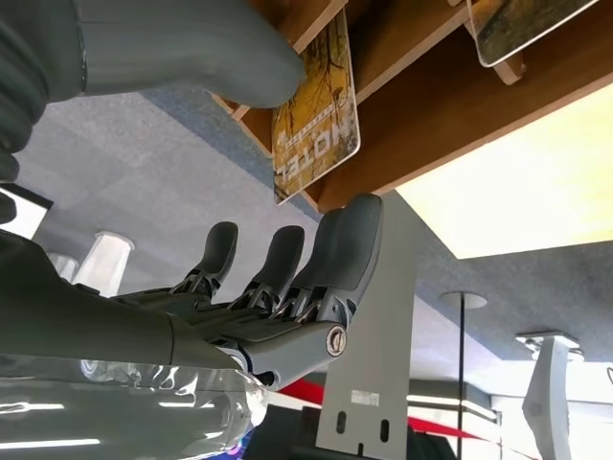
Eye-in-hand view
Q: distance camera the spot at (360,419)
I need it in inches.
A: roughly 34.6 inches
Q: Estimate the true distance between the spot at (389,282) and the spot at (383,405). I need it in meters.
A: roughly 0.297 meters
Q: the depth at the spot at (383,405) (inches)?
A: roughly 35.8 inches
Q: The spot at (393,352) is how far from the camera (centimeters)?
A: roughly 97.0 centimeters
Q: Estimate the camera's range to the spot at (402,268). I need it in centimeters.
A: roughly 108.0 centimeters
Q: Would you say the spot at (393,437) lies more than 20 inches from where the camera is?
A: yes
